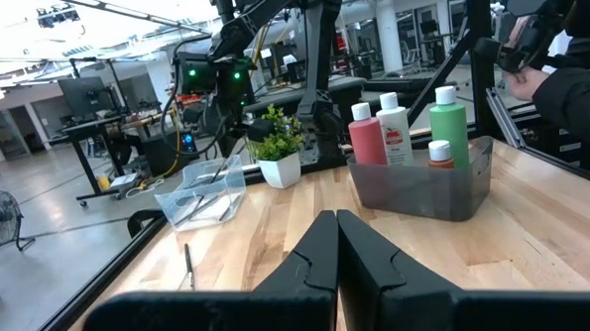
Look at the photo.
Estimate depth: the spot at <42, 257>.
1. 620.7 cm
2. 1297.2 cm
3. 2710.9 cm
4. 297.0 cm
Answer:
4
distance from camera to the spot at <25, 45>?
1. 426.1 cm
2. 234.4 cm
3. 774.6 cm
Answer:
1
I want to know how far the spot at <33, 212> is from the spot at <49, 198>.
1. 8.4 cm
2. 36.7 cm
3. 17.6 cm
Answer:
2
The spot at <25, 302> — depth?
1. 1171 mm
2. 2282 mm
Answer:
2
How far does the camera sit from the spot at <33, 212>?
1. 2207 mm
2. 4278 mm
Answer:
2
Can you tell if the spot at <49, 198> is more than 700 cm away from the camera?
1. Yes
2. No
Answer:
2
